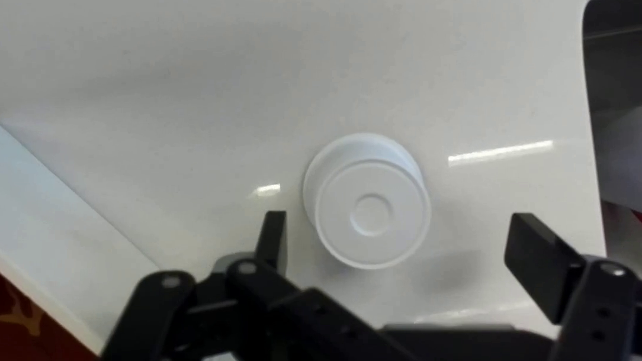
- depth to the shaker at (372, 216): 149 millimeters
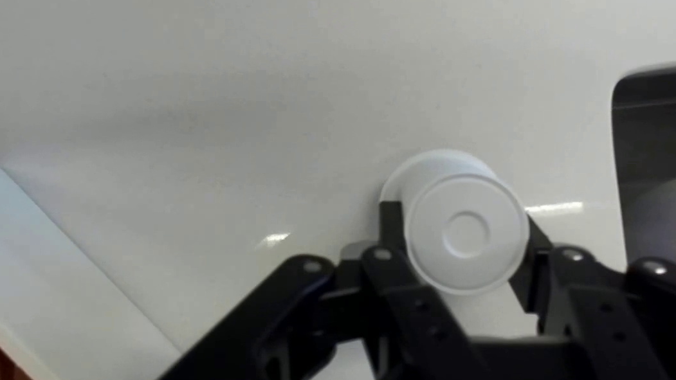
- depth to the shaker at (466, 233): 138 millimeters
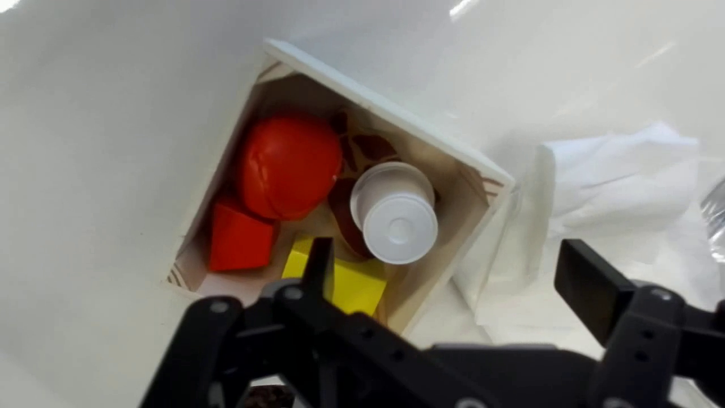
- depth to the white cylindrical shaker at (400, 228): 203 millimeters
